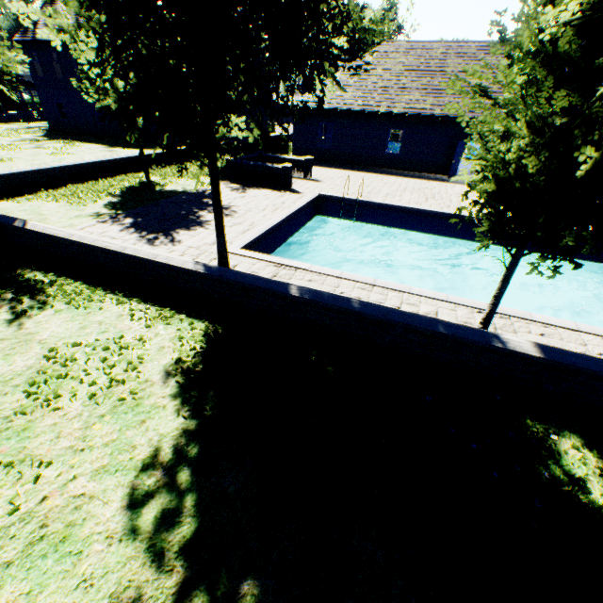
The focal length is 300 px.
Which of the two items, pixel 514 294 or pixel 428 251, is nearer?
pixel 514 294

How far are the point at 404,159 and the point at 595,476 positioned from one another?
21565mm

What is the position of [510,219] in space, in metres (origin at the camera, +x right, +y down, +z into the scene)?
(3.19, -1.26, 4.61)

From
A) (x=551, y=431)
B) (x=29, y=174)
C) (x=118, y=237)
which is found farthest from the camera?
(x=29, y=174)

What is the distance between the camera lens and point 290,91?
492 centimetres

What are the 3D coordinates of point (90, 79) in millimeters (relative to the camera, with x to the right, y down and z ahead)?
(-8381, -8831, 12000)

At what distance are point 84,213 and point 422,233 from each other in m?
13.4

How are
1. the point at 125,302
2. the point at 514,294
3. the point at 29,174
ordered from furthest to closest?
1. the point at 29,174
2. the point at 514,294
3. the point at 125,302

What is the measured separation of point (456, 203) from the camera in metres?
14.6

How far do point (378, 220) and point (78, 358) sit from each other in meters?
12.7

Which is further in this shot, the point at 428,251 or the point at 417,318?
the point at 428,251

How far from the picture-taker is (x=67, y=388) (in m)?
4.28

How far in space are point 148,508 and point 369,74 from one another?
26572 mm

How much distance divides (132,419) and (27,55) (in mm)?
41041

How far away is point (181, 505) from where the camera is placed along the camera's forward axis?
3.13 metres

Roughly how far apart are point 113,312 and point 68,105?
35274 mm

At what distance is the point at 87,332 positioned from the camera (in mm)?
5305

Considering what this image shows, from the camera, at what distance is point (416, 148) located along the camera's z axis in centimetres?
2056

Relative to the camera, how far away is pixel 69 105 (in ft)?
94.6

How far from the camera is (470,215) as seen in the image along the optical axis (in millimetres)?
4520

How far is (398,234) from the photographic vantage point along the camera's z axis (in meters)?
14.1

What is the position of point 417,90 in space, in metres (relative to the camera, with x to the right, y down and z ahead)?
(7.74, -14.00, 20.05)

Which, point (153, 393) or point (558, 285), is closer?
point (153, 393)
